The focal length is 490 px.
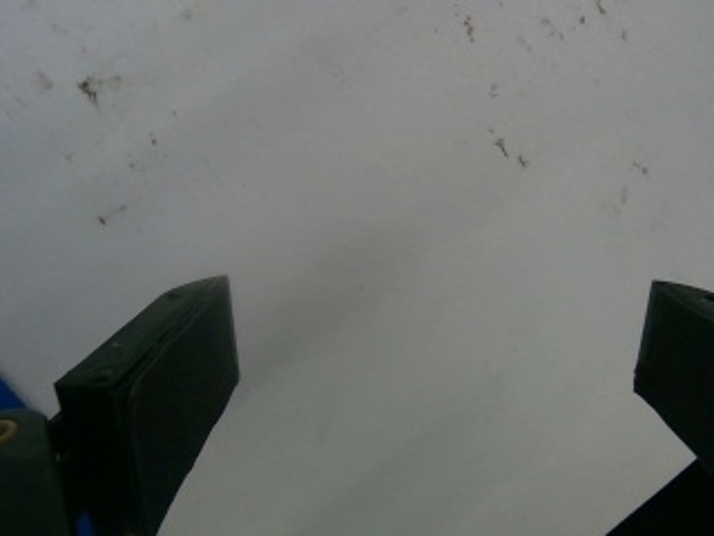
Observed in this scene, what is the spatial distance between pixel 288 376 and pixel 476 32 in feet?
0.471

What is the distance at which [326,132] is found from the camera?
17.3 centimetres

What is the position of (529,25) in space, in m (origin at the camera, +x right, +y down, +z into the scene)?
(0.065, -0.091, 0.177)

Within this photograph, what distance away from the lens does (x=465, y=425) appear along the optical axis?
7.41 inches

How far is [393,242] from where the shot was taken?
0.586ft

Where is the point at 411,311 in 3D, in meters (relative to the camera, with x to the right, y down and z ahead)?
(0.021, 0.016, 0.182)

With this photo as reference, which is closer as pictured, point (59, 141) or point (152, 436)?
point (152, 436)

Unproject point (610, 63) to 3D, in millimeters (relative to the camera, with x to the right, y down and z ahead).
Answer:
(99, -80, 182)

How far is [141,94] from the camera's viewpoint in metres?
0.165

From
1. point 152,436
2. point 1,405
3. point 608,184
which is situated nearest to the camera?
point 152,436

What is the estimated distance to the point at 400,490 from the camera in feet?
0.615

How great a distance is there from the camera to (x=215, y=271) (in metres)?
0.173

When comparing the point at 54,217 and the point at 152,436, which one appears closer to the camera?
the point at 152,436

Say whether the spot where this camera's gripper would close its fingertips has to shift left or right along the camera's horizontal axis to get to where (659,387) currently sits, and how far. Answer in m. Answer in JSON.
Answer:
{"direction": "right", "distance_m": 0.039}

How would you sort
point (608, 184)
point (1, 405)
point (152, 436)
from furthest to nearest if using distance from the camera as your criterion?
point (608, 184)
point (1, 405)
point (152, 436)

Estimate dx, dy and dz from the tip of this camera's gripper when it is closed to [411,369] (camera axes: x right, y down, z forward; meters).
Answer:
(0.004, 0.031, 0.071)

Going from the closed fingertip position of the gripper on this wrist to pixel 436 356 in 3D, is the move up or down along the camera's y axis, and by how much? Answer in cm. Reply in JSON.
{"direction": "down", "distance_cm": 2.6}

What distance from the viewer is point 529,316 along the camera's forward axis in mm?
187

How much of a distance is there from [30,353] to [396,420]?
12.9cm

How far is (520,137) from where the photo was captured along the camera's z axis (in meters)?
0.180

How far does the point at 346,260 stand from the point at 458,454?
89 mm

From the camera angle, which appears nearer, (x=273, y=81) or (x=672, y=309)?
(x=672, y=309)

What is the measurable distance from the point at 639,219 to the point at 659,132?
3.6 cm

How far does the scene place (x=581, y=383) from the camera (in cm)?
19.3

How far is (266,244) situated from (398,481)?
10.4cm

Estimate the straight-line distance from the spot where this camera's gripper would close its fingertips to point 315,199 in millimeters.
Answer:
76

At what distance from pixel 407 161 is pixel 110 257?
10.8 cm
